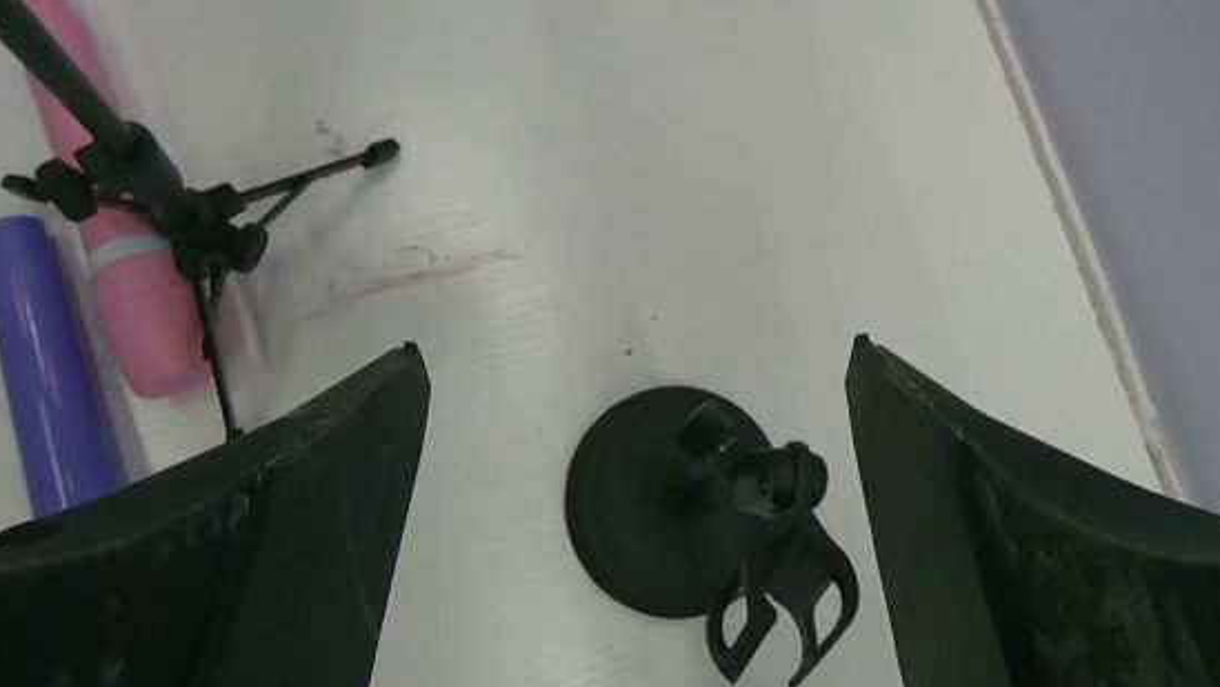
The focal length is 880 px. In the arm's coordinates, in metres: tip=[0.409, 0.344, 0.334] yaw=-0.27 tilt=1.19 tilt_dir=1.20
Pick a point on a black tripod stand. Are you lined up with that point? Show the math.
Black tripod stand: at (125, 172)
Going straight down, the gripper lands at: (510, 479)
Gap right in the image ≈ -0.161 m
Gap up in the image ≈ 0.108 m
Image right, in the arm's axes = (cos(yaw), sin(yaw)) = (cos(-0.27), sin(-0.27)) = (0.964, -0.267)
Image up, in the arm's axes = (-sin(yaw), cos(yaw)) = (0.267, 0.964)
Move = gap right * image right + gap up * image up = -0.161 * (0.964, -0.267) + 0.108 * (0.267, 0.964) = (-0.126, 0.147) m
Target = tip + move = (0.409, 0.344) + (-0.126, 0.147) = (0.283, 0.491) m
Length of the move = sqrt((-0.126)^2 + 0.147^2) = 0.194 m
Lined up (within 0.02 m)? 0.194 >= 0.02, so no
